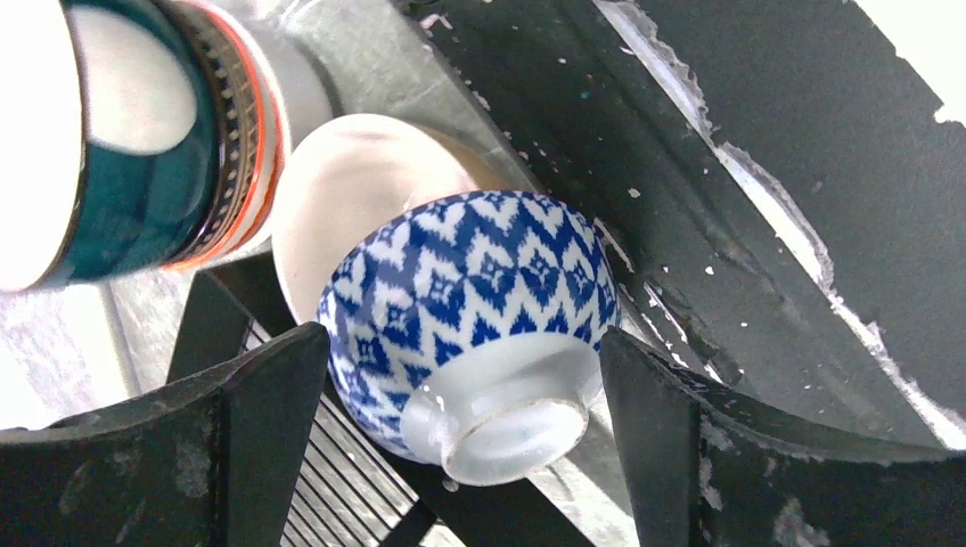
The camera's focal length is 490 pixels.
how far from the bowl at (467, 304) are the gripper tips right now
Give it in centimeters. 1.5
